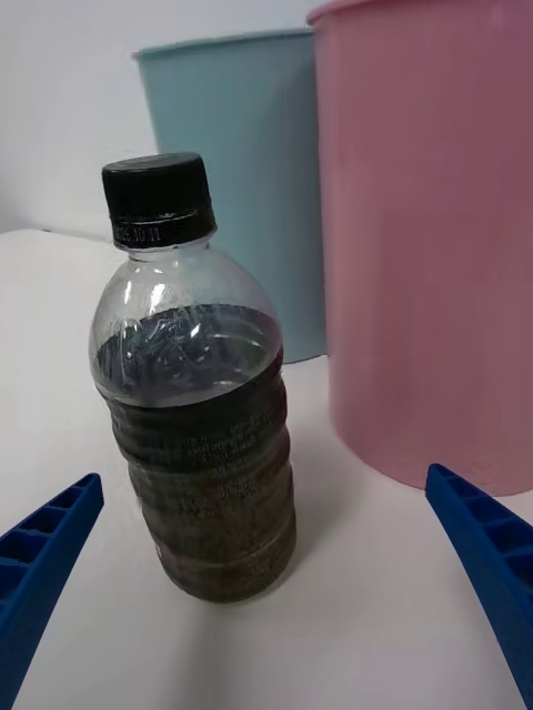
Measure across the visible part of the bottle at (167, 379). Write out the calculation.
Real size: about 6.1 cm
Edge pixels: (95, 385), (280, 371)
Apparent size = sqrt((280 - 95)^2 + (385 - 371)^2) = 186 px
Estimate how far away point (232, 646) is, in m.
0.183
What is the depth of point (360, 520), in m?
0.229
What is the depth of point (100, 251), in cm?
65.8
